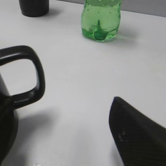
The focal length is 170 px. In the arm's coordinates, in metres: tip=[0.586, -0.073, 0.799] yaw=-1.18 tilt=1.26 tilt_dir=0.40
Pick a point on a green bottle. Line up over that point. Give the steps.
Green bottle: pixel (101, 20)
Going straight down, the gripper lands at: (63, 140)
Error right in the image ≈ 0.061 m
Error up in the image ≈ 0.166 m
Image right, in the arm's axes = (cos(yaw), sin(yaw)) = (cos(-1.18), sin(-1.18)) = (0.381, -0.925)
Image up, in the arm's axes = (-sin(yaw), cos(yaw)) = (0.925, 0.381)
Move = error right * image right + error up * image up = 0.061 * (0.381, -0.925) + 0.166 * (0.925, 0.381) = (0.177, 0.007) m
Target = tip + move = (0.586, -0.073) + (0.177, 0.007) = (0.763, -0.066) m
Distance to move = sqrt(0.177^2 + 0.007^2) = 0.177 m
Lined up before the move (within 0.02 m)? 0.177 >= 0.02, so no
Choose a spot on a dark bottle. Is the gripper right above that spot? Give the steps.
Dark bottle: pixel (34, 7)
Going straight down, the gripper lands at: (63, 140)
Error right in the image ≈ -0.049 m
Error up in the image ≈ 0.266 m
Image right, in the arm's axes = (cos(yaw), sin(yaw)) = (cos(-1.18), sin(-1.18)) = (0.381, -0.925)
Image up, in the arm's axes = (-sin(yaw), cos(yaw)) = (0.925, 0.381)
Move = error right * image right + error up * image up = -0.049 * (0.381, -0.925) + 0.266 * (0.925, 0.381) = (0.227, 0.147) m
Target = tip + move = (0.586, -0.073) + (0.227, 0.147) = (0.813, 0.074) m
Distance to move = sqrt(0.227^2 + 0.147^2) = 0.270 m
Lined up (within 0.02 m)? 0.270 >= 0.02, so no
